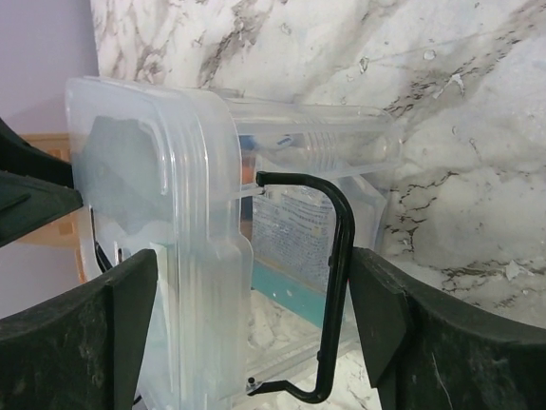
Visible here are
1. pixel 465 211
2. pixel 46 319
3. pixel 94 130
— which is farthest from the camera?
pixel 94 130

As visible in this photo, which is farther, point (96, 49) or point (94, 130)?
point (96, 49)

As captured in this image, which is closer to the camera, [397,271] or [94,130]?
[397,271]

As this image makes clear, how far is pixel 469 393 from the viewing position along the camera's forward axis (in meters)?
0.063

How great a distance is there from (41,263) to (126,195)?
2.204 ft

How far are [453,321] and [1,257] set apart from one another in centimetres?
81.2

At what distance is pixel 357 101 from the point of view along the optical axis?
0.732 feet

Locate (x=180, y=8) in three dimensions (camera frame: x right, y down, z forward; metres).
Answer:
(-0.097, -0.208, 0.394)

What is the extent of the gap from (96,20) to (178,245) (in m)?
0.720

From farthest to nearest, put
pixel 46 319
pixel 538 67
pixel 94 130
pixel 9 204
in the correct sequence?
1. pixel 9 204
2. pixel 94 130
3. pixel 538 67
4. pixel 46 319

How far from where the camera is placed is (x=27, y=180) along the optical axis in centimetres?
26.1

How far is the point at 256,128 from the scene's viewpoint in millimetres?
145

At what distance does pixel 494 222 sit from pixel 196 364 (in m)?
0.145

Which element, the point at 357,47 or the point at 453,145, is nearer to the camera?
the point at 453,145

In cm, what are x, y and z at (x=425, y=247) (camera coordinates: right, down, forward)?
(8.2, 2.3, 20.0)

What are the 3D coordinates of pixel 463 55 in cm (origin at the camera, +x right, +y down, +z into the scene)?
(8.7, -6.8, 17.0)

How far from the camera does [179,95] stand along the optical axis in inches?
5.31

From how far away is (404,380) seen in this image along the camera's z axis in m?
0.090

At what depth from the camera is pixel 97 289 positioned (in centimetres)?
9.7

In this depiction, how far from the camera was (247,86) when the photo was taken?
0.314m

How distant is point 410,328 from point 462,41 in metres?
0.144

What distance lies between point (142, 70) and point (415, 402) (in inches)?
21.10

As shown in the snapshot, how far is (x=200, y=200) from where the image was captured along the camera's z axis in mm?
127
